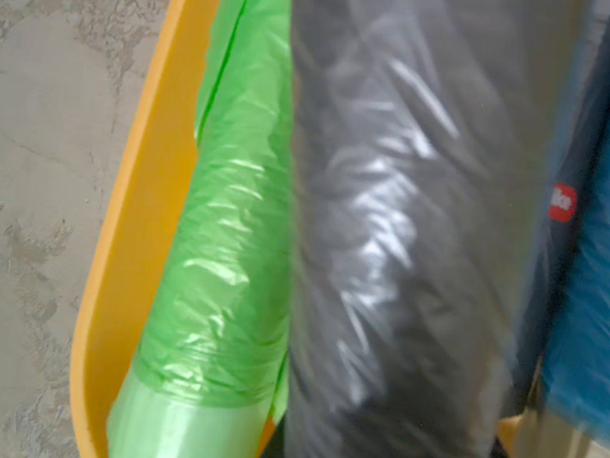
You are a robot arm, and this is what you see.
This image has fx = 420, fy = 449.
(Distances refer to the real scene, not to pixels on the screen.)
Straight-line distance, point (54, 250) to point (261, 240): 24.8 cm.
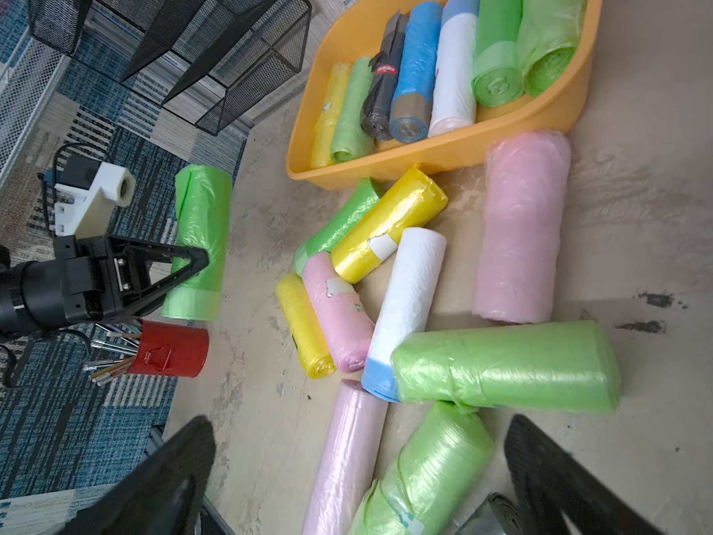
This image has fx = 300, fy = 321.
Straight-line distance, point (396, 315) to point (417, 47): 28.5 cm.
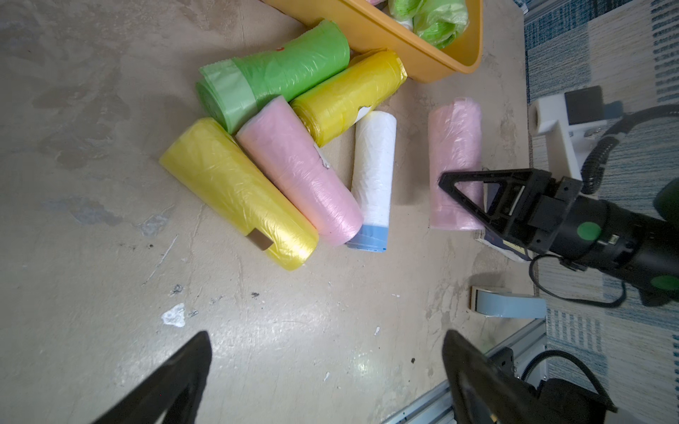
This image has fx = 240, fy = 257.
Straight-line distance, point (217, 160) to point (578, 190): 28.9 cm.
